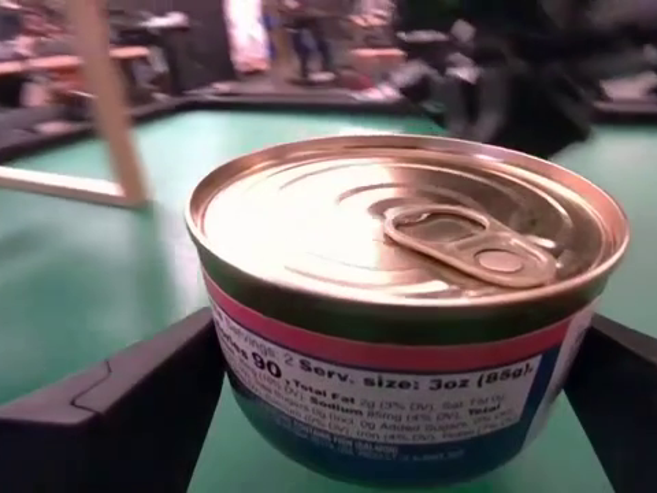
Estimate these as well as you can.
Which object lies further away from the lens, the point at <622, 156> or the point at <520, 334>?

point at <622, 156>

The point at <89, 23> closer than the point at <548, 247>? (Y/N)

N.

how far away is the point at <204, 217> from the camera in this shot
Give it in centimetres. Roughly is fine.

9

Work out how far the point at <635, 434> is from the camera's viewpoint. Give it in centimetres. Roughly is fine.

7

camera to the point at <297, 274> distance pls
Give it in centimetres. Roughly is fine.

7

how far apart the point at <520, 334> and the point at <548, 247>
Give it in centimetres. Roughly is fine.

3

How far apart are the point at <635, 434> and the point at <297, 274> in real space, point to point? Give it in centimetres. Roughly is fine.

7

